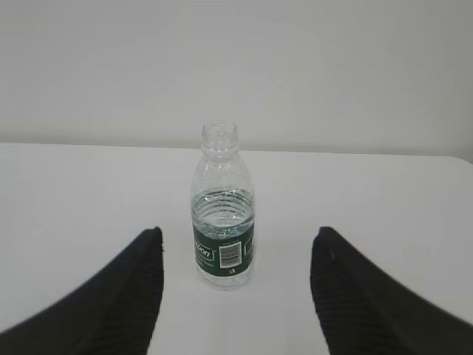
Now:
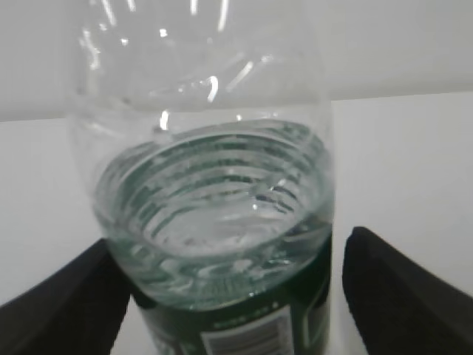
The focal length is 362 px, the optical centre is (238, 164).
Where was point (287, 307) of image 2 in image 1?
[240, 241]
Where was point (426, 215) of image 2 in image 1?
[303, 220]
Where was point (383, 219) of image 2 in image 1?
[284, 220]
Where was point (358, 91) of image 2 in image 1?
[290, 146]
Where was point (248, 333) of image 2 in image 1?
[230, 247]
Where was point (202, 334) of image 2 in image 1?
[219, 247]
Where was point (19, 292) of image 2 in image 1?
[122, 243]
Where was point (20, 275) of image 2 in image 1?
[119, 236]
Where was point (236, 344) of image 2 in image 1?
[227, 250]
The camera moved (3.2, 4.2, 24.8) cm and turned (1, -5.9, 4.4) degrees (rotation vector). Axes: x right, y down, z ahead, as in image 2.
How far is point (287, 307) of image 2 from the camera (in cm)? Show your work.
Same point in image 1: (240, 241)
Lens distortion: small
Corrected for the turn = (240, 241) rotated by (-1, 5.9, -4.4) degrees = (284, 246)
Shift in y = 246 - 307 = -61 px
Pixels from centre = 246 - 164 = 82 px
Depth = (focal length · move down - pixels from centre · move ahead) / shift = (362 · 4.2 - 82 · 24.8) / (-61) = (1520.4 - 2033.6) / (-61) = -513.2 / (-61) = 8.4 cm
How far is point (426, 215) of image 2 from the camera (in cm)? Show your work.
Same point in image 1: (303, 220)
Lens distortion: small
Corrected for the turn = (303, 220) rotated by (-1, 5.9, -4.4) degrees = (347, 221)
Shift in x = 347 - 426 = -79 px
Pixels from centre = 347 - 238 = 109 px
Depth = (focal length · move right - pixels from centre · move ahead) / shift = (362 · 3.2 - 109 · 24.8) / (-79) = (1158.4 - 2703.2) / (-79) = -1544.8 / (-79) = 19.6 cm
